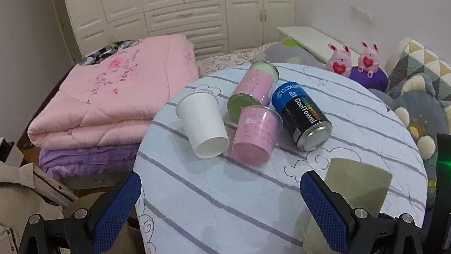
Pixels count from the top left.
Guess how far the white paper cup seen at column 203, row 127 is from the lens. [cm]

It's 26.5 cm away.

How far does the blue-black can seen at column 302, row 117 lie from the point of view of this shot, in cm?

It's roughly 26.2 cm from the lens.

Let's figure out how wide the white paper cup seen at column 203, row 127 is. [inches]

2.4 in or so.

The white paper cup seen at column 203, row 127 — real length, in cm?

10.4 cm end to end.

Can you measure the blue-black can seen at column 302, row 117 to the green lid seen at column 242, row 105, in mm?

Just about 97 mm.

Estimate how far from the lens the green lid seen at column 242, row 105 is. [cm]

Estimated at 30.9 cm.

